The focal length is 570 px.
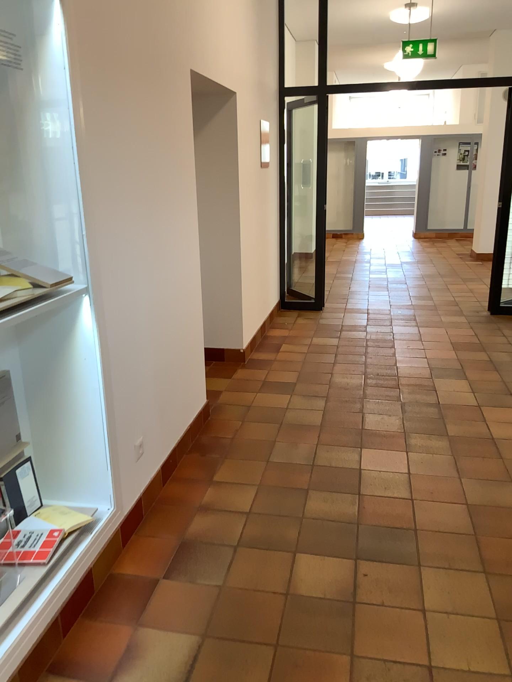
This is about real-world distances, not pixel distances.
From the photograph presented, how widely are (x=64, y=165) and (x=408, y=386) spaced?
296cm

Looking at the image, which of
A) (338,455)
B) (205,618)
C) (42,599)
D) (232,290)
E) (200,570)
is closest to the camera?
(42,599)

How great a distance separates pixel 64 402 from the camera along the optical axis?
237 centimetres

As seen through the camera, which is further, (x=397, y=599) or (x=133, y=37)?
(x=133, y=37)

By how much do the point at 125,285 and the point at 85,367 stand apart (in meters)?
0.42

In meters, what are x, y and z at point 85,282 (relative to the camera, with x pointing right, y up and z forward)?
(-0.65, 0.19, 2.16)

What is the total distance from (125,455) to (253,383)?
1.83 meters

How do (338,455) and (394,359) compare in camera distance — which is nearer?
(338,455)

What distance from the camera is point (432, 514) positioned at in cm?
263

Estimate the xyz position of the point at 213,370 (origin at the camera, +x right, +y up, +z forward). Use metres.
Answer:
(-0.33, -0.30, 4.56)

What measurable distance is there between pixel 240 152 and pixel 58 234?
2627 mm

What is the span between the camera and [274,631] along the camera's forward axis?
1.99 meters

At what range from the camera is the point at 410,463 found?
10.1ft

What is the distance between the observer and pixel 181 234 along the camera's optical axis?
316 centimetres

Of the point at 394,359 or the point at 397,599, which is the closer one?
the point at 397,599

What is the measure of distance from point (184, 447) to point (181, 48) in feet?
7.21

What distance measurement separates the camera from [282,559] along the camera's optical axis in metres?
2.37

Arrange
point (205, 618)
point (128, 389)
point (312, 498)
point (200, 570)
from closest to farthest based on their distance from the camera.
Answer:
point (205, 618) < point (200, 570) < point (128, 389) < point (312, 498)

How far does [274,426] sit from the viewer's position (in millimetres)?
3592

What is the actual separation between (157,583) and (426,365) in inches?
121

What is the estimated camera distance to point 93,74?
81.4 inches

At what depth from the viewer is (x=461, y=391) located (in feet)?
13.4

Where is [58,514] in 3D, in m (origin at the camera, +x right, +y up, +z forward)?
(-0.78, -0.72, 2.26)
